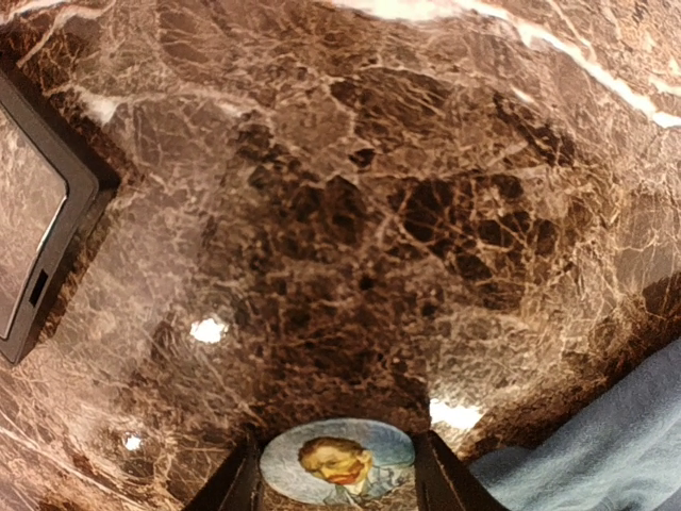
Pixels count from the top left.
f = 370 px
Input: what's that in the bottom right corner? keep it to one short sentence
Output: it's a piece of blue fabric.
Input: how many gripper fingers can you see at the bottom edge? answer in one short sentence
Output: there are two gripper fingers.
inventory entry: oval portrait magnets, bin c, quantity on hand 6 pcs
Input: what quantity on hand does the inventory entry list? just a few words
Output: 6 pcs
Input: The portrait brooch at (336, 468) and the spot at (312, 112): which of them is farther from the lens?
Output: The portrait brooch at (336, 468)
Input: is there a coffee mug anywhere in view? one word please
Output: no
